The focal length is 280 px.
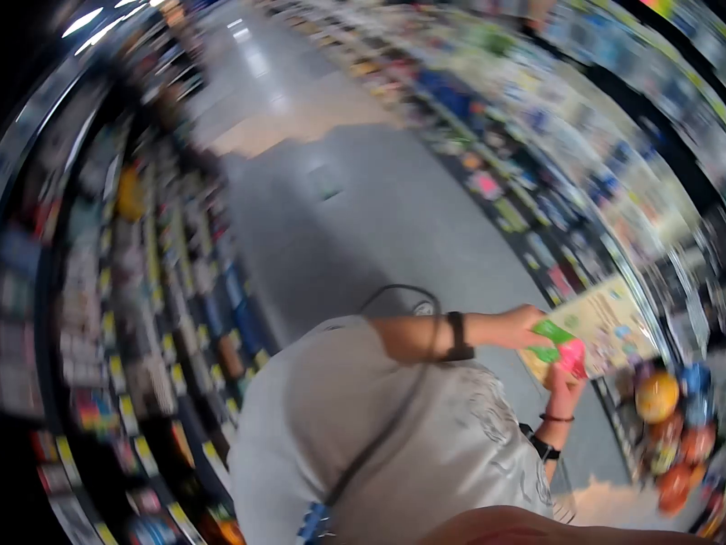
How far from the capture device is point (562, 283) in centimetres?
117.7

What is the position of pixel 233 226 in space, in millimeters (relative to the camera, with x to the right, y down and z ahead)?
(-888, -312, 1740)

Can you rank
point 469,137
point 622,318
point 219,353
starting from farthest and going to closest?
point 469,137 → point 219,353 → point 622,318

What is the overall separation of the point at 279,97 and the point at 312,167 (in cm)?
112.4

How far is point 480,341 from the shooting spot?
401 millimetres

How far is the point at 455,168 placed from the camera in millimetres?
1547

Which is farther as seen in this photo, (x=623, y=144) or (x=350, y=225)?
(x=350, y=225)

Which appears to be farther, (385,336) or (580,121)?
(580,121)

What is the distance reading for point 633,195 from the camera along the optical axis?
601mm

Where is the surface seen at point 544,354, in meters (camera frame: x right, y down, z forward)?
(0.292, 0.136, 0.372)

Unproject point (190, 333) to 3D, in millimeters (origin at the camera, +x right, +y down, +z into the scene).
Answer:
(-672, 229, 914)

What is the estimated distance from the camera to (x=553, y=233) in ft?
3.566

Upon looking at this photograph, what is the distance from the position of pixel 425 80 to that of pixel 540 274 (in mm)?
1313

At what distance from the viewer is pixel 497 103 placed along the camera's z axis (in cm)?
95.8

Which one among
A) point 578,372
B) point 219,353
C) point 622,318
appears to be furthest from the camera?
point 219,353

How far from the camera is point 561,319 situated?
0.330 meters

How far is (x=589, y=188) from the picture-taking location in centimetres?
74.5

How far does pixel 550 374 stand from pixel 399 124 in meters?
1.738

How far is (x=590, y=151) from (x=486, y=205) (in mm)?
796

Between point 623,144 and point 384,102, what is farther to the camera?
point 384,102

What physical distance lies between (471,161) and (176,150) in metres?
1.797

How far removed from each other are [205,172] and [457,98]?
1.691 meters

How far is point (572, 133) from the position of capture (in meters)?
0.728
